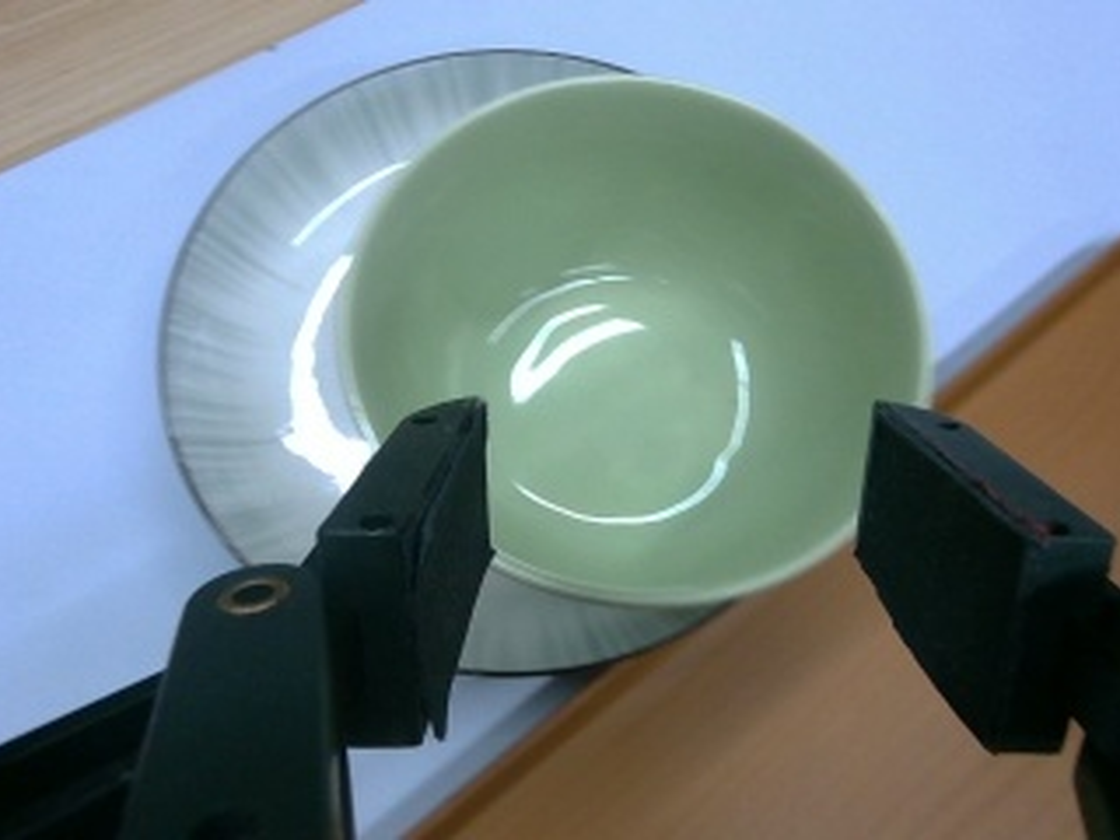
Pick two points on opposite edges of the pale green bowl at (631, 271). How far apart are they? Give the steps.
Physical size ≈ 13.1 cm
Edge pixels: (454, 135), (835, 546)
Size in the image = √((835 − 454)² + (546 − 135)²) = 560 px
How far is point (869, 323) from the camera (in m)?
0.195
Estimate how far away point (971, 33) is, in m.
0.293
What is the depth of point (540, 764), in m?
0.190
